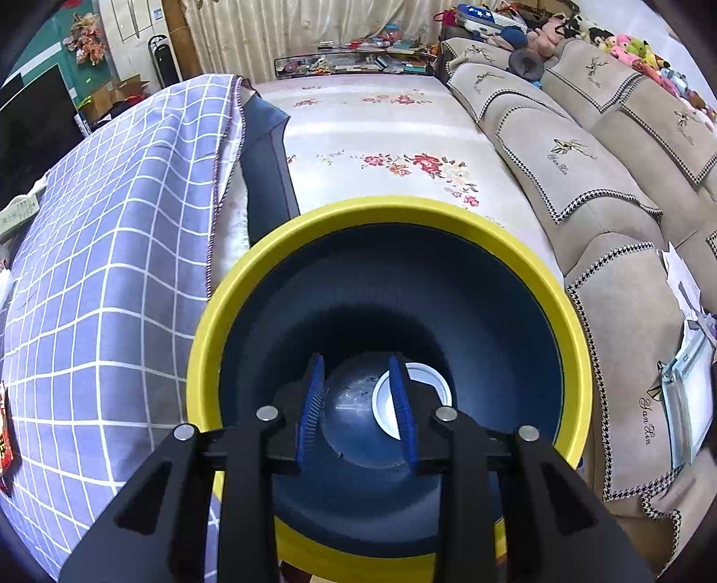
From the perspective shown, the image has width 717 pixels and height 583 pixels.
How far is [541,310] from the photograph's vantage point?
0.155 m

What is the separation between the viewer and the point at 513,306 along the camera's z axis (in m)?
0.176

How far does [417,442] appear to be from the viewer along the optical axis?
2.68 inches

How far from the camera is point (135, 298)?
0.367 ft

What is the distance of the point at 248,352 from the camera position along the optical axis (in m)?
0.172

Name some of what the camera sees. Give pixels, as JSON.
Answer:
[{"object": "white cup", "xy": [385, 404]}]

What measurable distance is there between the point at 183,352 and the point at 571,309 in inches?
9.62

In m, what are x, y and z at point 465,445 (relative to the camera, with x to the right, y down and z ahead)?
(0.029, 0.040, 0.061)

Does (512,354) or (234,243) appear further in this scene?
(234,243)

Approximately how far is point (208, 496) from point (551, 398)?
0.618ft

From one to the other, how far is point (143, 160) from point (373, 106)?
1486 mm

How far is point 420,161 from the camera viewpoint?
996mm

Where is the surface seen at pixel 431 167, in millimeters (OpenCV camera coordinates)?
(296, -494, 975)

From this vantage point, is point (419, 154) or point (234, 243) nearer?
point (234, 243)

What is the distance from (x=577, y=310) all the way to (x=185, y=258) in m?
0.855

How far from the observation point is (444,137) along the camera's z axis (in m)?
1.103

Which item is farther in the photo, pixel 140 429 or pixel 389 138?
pixel 389 138

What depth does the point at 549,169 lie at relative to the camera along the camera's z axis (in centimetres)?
67.8
